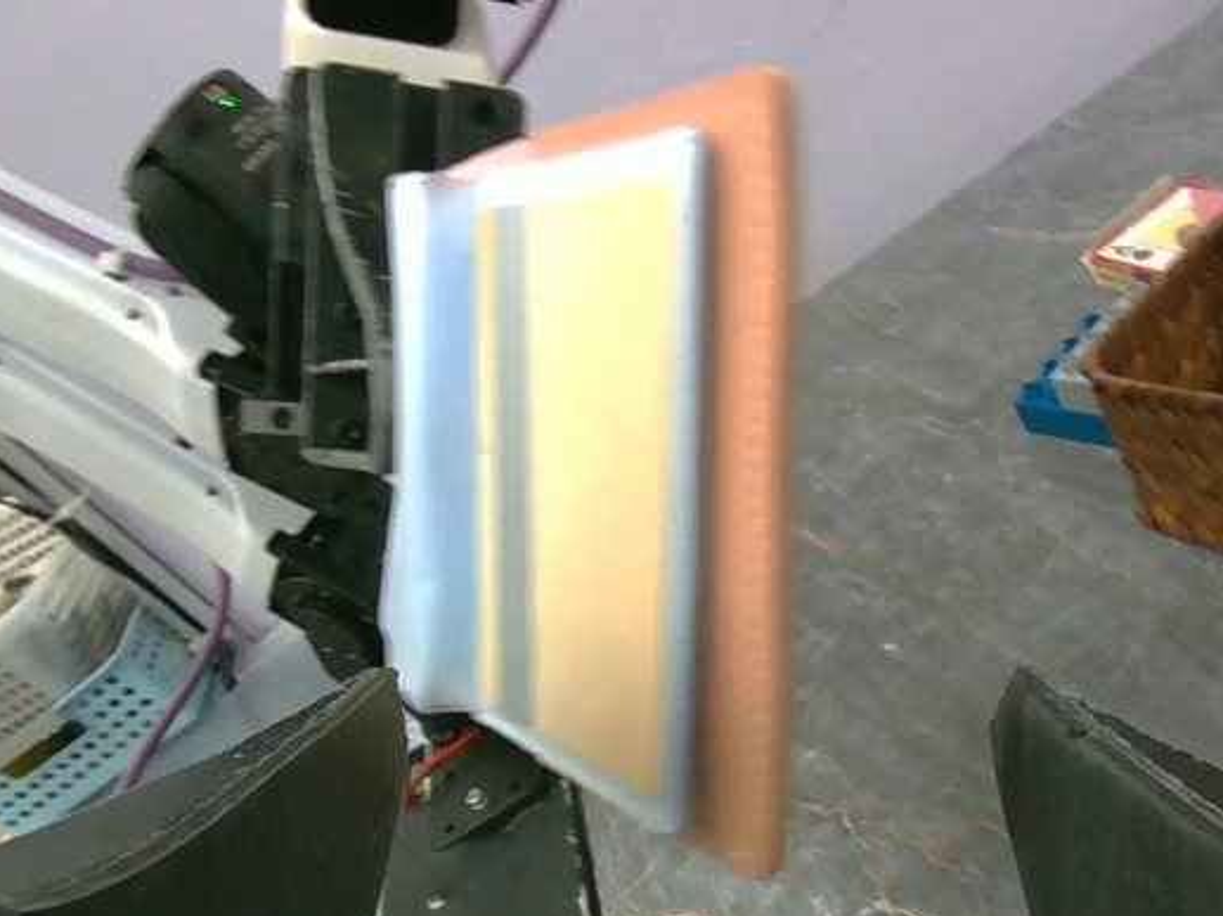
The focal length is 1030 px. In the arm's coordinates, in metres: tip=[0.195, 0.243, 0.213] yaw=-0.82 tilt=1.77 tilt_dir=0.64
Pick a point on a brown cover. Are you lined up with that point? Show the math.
Brown cover: at (732, 107)
Going straight down, the gripper lands at: (698, 686)
Offset right in the image: about 0.041 m
Offset up in the image: about 0.021 m
Image right, in the arm's axes = (cos(yaw), sin(yaw)) = (cos(-0.82), sin(-0.82)) = (0.682, -0.731)
Image up, in the arm's axes = (-sin(yaw), cos(yaw)) = (0.731, 0.682)
Move = offset right * image right + offset up * image up = 0.041 * (0.682, -0.731) + 0.021 * (0.731, 0.682) = (0.043, -0.016) m
Goal = tip + move = (0.195, 0.243) + (0.043, -0.016) = (0.238, 0.227) m
Length of the move = sqrt(0.043^2 + (-0.016)^2) = 0.046 m
Lined up (within 0.02 m)? 0.046 >= 0.02, so no
